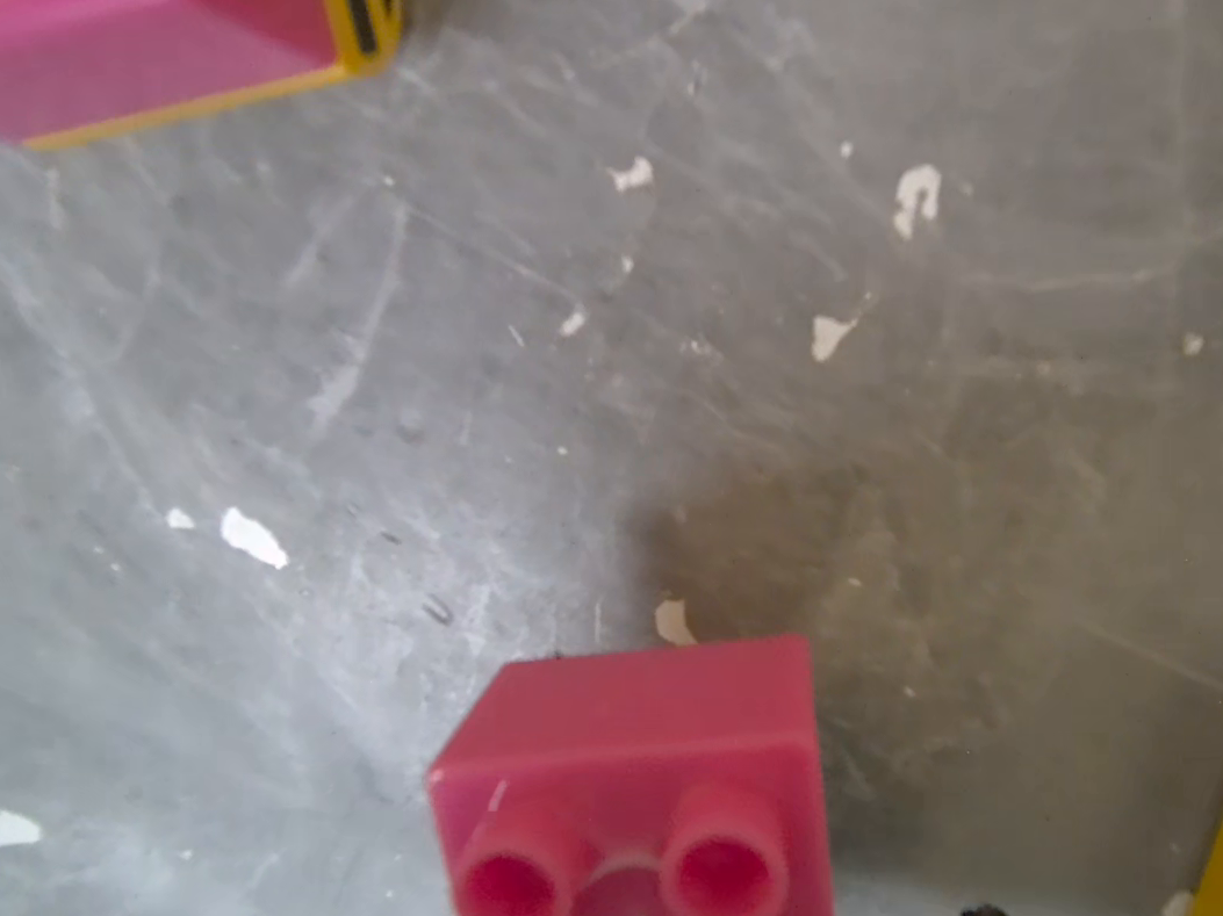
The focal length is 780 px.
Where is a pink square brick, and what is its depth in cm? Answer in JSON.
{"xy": [626, 777], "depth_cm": 6.3}
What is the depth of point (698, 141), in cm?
8.8
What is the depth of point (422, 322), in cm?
9.4
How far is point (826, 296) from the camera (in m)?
0.091
